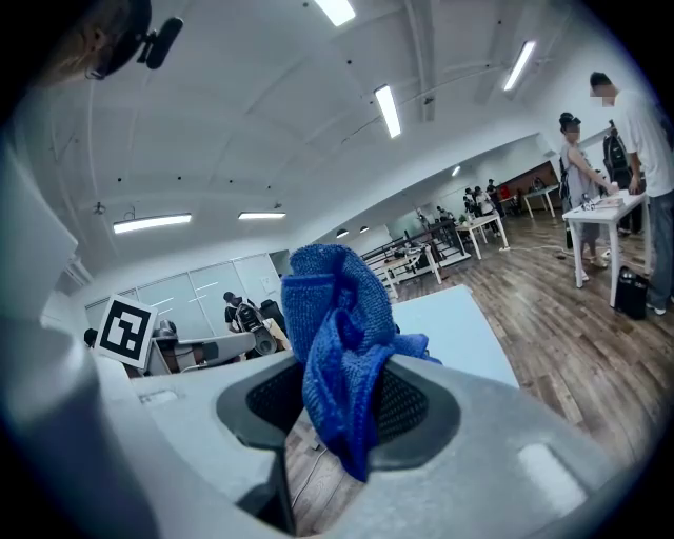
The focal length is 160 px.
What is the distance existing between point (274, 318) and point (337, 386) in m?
3.931

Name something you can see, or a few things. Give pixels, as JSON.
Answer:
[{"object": "blue cloth", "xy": [335, 316]}, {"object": "white table", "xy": [606, 216]}, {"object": "marker cube", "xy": [127, 333]}]

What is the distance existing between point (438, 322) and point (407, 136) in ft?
14.705

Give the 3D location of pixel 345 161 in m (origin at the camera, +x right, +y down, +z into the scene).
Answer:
(0.175, -2.920, 3.698)

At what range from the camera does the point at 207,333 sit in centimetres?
251.7

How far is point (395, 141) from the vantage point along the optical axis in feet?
10.478

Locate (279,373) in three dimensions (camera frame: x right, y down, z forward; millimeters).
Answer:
(-29, 50, 68)

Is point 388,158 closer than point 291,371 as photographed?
No

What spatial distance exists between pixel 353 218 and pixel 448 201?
3.746 metres

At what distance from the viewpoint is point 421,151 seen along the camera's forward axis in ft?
9.919

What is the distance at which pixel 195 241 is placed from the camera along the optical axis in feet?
9.278

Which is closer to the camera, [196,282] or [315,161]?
[196,282]

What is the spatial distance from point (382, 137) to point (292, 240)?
410.4 cm

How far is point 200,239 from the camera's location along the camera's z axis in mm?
2946

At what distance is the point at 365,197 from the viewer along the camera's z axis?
393.9cm

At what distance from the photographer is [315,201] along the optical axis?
456.7 cm

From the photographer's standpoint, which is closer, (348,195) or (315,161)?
(315,161)

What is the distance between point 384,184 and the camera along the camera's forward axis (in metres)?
3.642
